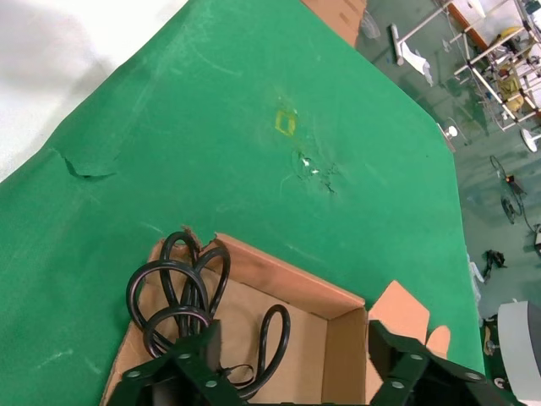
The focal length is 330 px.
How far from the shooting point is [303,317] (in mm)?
354

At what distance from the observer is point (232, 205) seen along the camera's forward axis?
0.36 m

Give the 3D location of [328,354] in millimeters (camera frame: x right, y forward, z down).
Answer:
(59, 349, 158)

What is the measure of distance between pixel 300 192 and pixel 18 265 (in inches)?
11.63

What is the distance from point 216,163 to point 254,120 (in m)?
0.09

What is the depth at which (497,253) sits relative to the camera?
263.8cm

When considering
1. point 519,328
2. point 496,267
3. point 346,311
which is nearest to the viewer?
point 346,311

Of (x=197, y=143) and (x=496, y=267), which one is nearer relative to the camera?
(x=197, y=143)

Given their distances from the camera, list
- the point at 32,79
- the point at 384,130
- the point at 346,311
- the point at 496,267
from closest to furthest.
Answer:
the point at 32,79 < the point at 346,311 < the point at 384,130 < the point at 496,267

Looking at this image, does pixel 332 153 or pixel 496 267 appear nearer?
pixel 332 153

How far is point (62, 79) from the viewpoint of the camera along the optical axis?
0.30 metres

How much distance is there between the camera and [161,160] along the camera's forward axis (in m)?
0.33

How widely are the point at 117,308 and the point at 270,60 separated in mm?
392

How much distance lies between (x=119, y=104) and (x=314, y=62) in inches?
14.51

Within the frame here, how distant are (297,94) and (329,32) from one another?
0.22m

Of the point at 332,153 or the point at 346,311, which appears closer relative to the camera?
the point at 346,311

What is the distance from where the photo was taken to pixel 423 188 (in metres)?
0.62

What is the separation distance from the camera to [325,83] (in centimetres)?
55.2

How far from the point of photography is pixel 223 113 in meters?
0.40

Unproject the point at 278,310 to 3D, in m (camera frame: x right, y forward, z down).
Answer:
(0.006, 0.309, 0.099)

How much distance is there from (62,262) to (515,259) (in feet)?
11.53

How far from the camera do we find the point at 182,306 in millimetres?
238

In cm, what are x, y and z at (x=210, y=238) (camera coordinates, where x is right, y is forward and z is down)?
(-6.1, 32.7, 3.3)
